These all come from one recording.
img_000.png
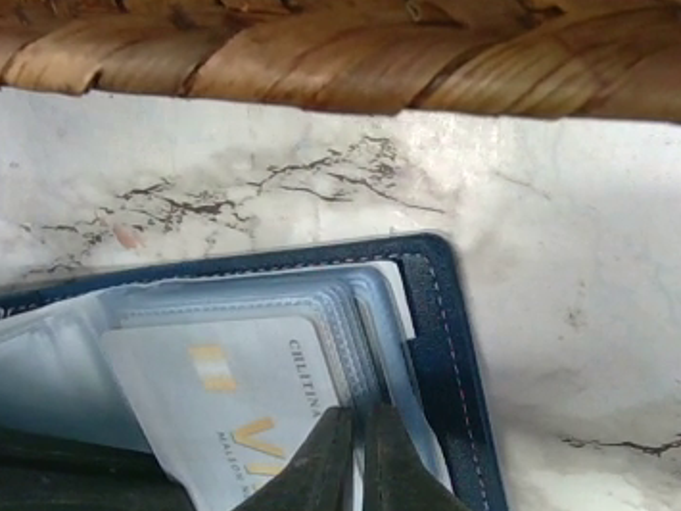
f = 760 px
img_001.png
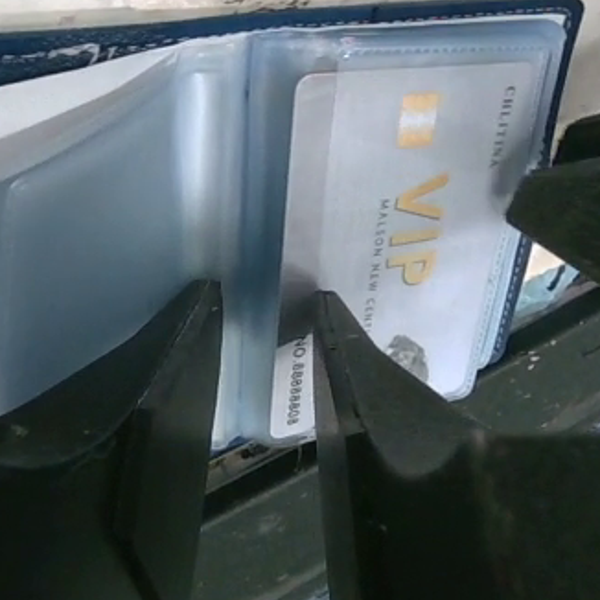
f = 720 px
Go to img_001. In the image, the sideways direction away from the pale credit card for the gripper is left.
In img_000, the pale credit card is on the left.
